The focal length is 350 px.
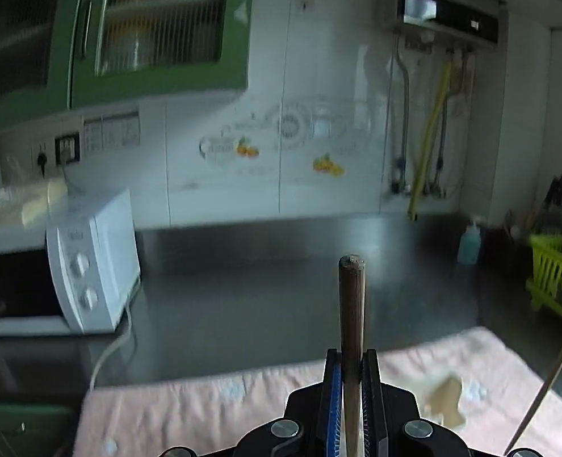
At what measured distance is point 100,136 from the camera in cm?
88.6

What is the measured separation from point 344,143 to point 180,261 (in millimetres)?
600

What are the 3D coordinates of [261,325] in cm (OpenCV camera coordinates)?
(-4.3, 19.9, 71.6)

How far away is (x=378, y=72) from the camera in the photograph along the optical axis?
3.176 feet

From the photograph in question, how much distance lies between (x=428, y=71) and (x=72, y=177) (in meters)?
1.132

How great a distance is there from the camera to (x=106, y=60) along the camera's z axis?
0.624 meters

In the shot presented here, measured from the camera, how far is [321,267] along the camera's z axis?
1.005 meters

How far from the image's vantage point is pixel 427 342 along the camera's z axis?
63.0 cm

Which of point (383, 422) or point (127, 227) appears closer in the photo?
point (383, 422)

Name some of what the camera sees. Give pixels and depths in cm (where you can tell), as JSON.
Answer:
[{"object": "pink-clothed worktop", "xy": [168, 415], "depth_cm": 45.8}, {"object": "dark chopstick", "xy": [351, 313]}]

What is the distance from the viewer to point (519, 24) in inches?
31.75

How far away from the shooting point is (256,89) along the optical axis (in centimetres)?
93.6

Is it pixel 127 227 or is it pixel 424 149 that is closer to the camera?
pixel 127 227

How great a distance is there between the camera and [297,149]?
101.1cm

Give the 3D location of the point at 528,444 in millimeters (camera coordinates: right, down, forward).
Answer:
(342, 306, 335)

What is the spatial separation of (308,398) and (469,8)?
1.079m

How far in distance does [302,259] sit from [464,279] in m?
0.494

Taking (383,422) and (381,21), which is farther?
(381,21)
